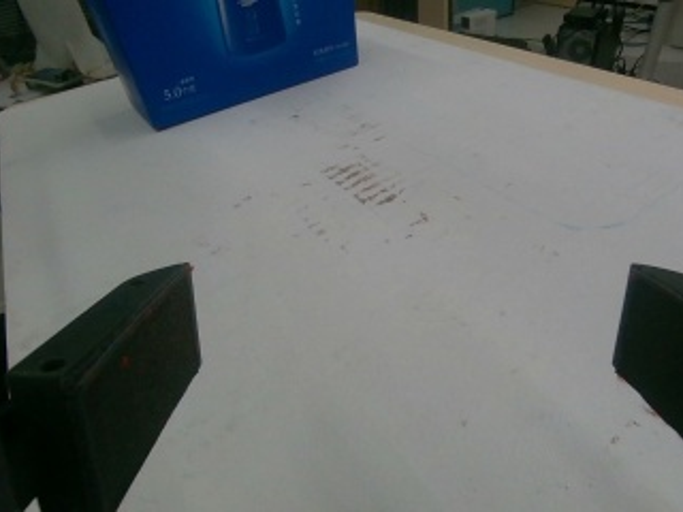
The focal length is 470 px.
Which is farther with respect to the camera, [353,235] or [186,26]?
[186,26]

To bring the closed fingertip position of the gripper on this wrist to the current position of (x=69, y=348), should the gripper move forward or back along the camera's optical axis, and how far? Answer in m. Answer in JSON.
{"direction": "back", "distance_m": 0.046}

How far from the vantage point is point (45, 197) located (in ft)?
1.53

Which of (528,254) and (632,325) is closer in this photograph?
(632,325)

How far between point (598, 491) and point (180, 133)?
506 millimetres

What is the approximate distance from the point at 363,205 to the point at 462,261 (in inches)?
3.93

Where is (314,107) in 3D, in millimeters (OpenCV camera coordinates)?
(-30, -170, 533)

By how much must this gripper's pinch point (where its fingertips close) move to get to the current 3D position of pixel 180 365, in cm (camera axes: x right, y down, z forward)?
(-4.4, 1.4, -2.5)

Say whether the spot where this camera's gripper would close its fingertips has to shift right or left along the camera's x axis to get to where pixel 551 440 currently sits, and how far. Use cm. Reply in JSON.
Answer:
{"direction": "right", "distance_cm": 8.3}

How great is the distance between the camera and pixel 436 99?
50.3cm

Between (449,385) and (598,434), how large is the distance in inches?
2.82

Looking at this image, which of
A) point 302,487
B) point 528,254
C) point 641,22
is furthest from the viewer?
point 641,22

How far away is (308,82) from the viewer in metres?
0.59

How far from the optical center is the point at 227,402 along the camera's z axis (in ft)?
0.83

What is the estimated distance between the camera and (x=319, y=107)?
1.743ft

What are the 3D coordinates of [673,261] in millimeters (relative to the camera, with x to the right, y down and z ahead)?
(208, 3, 280)

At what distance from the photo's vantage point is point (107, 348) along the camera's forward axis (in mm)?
66

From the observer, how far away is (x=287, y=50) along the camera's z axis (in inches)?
22.17

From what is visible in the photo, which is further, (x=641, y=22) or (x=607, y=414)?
(x=641, y=22)

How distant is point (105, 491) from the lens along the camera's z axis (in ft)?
0.21

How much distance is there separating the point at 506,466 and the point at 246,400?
0.14m

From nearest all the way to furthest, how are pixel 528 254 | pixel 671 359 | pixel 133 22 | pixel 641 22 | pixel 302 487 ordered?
pixel 671 359 → pixel 302 487 → pixel 528 254 → pixel 133 22 → pixel 641 22

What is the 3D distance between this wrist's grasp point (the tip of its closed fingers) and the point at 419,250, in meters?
0.21

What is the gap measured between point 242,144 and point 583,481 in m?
0.41

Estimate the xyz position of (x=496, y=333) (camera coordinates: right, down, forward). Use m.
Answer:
(0.088, 0.044, 0.259)

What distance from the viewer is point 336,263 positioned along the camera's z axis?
32.5cm

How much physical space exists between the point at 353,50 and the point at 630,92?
0.33 metres
